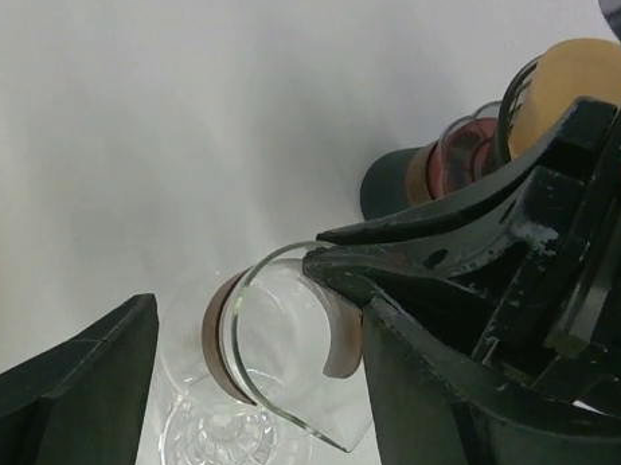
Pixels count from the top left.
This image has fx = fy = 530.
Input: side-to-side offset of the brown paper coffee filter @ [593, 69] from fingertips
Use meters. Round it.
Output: The side offset from the fingertips to the brown paper coffee filter @ [593, 69] works out to 0.18 m to the right.
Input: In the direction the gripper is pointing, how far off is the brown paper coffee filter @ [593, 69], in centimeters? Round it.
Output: Along the tool axis, the brown paper coffee filter @ [593, 69] sits beyond the tool tip by 17 cm.
